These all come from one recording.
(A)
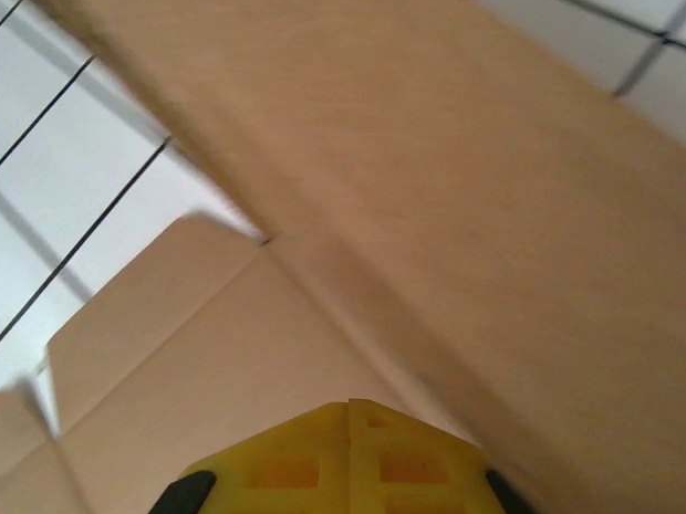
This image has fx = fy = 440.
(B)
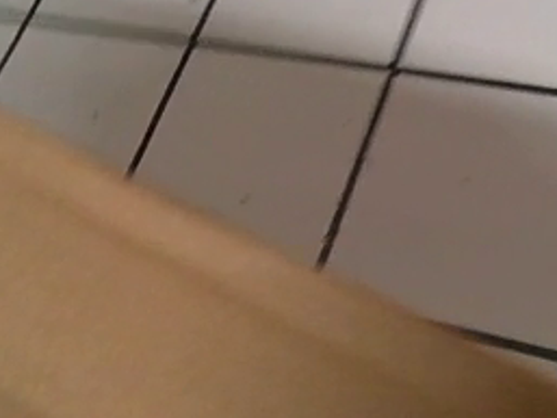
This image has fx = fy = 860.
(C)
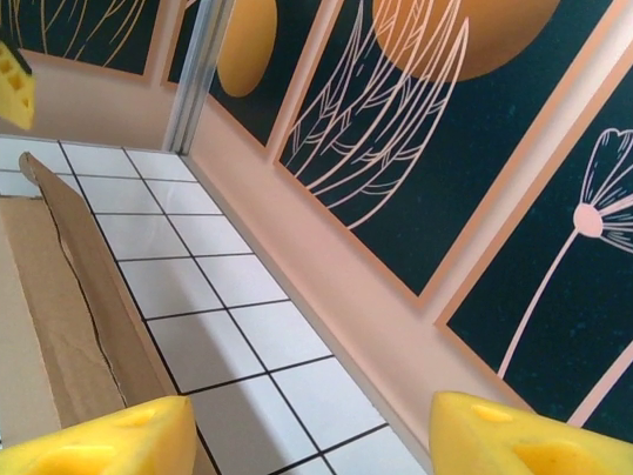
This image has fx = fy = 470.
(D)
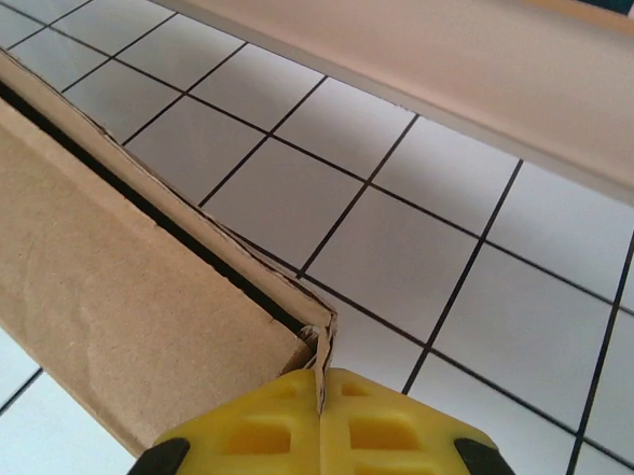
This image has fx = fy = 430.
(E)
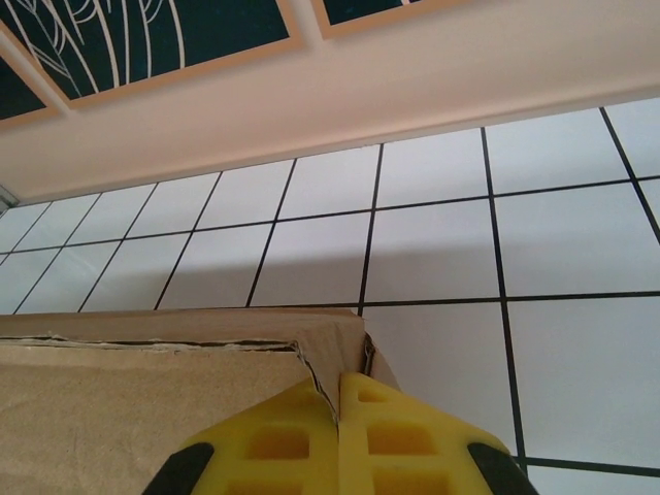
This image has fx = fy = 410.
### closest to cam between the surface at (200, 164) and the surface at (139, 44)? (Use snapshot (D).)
the surface at (200, 164)

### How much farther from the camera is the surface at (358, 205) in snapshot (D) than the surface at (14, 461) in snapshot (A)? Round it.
10 cm

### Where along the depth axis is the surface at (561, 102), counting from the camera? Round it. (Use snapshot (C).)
about 41 cm

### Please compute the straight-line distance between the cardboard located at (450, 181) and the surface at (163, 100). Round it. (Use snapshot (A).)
about 19 cm

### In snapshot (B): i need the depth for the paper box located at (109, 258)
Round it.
about 16 cm

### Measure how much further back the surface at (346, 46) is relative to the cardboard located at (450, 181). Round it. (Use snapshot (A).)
about 4 cm

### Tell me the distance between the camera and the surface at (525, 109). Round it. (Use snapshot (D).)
about 38 cm

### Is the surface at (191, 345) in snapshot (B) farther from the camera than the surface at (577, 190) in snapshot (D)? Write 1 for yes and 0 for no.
0

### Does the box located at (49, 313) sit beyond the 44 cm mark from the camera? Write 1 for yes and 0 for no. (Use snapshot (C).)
0

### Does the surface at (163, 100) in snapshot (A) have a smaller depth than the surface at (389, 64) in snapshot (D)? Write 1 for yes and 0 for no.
1

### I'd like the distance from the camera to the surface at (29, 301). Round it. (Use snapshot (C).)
about 24 cm

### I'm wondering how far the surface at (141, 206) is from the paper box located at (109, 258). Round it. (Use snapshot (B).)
about 1 cm

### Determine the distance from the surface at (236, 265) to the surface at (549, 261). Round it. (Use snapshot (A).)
about 16 cm

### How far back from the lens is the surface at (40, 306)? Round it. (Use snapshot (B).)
about 16 cm

